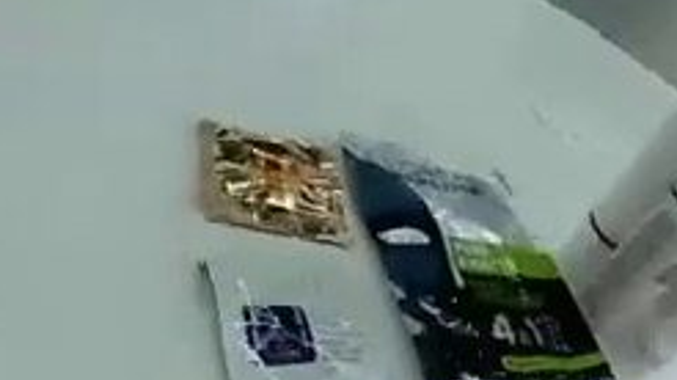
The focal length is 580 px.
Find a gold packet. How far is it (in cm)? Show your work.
Position in the image: (268, 183)
Edges: (201, 169), (341, 198)
Size in the image = √((341 − 201)² + (198 − 169)²) = 143 px
Physical size ≈ 6.2 cm
Depth = focal length × physical size ÷ size in the image = 580 × 6.2 ÷ 143 = 25.1 cm
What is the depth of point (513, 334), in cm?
23.1
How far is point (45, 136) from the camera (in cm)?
20.8
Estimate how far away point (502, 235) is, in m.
0.28
